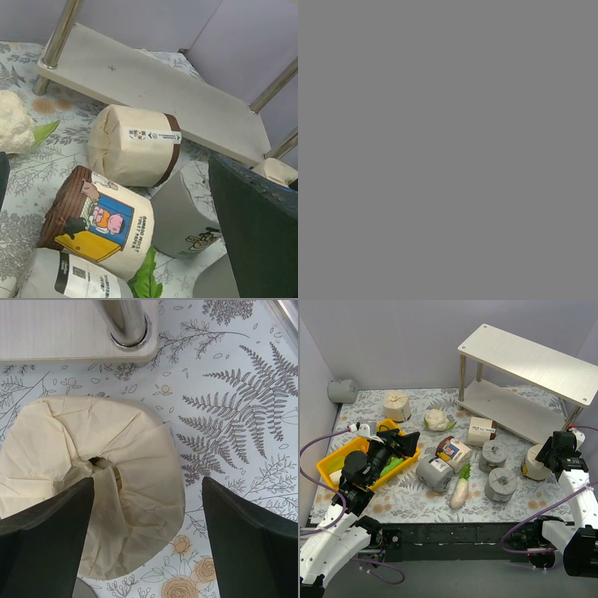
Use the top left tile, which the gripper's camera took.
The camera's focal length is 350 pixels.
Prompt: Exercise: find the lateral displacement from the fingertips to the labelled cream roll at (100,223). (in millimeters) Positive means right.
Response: -10

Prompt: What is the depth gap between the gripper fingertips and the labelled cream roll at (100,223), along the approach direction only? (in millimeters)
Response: 71

